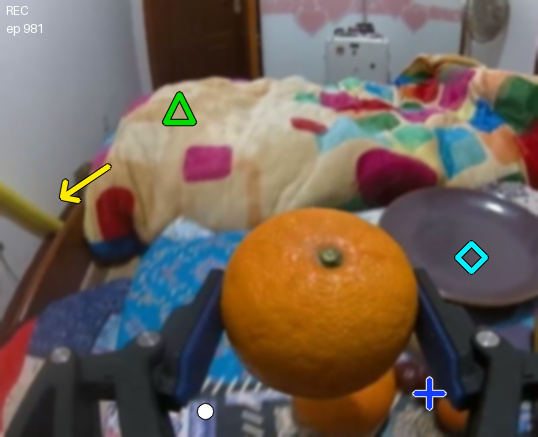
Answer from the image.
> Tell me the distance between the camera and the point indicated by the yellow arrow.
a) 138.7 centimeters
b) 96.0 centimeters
a)
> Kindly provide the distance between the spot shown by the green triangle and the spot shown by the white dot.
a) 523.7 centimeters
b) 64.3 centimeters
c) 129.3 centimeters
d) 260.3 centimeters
b)
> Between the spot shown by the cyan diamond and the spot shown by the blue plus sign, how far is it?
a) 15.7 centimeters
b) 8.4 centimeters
a)
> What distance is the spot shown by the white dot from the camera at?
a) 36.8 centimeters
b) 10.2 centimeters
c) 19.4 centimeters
c)
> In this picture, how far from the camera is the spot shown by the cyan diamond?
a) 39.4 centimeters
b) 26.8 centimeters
b)
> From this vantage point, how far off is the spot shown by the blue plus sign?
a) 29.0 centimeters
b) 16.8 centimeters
b)
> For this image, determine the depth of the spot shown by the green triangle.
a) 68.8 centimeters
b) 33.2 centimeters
a)
